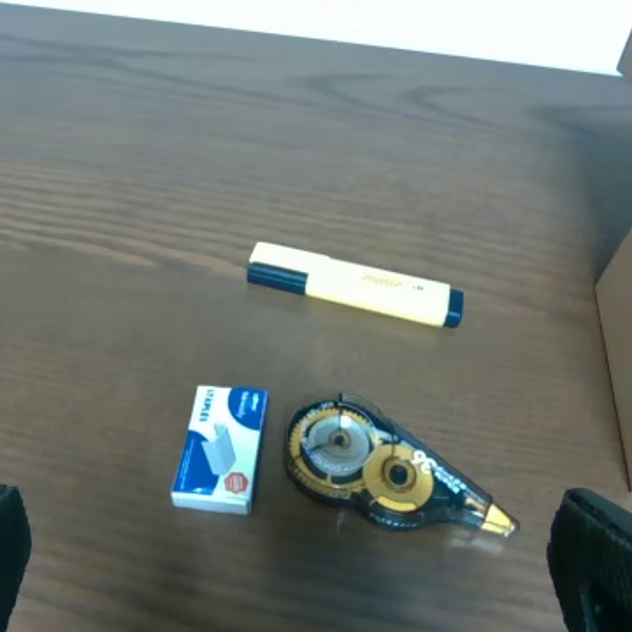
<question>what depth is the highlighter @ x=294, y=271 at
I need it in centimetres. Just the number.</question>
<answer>30.8</answer>
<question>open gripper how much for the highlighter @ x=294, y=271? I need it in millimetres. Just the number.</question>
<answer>23</answer>
